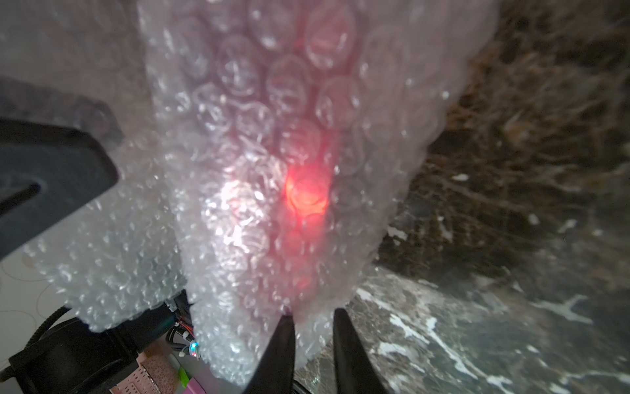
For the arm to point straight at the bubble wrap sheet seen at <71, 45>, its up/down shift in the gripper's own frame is 4 in up.
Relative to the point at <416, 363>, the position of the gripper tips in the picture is higher.
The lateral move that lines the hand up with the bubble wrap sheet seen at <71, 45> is 3 in left.
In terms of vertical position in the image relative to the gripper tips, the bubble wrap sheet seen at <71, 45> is further up.
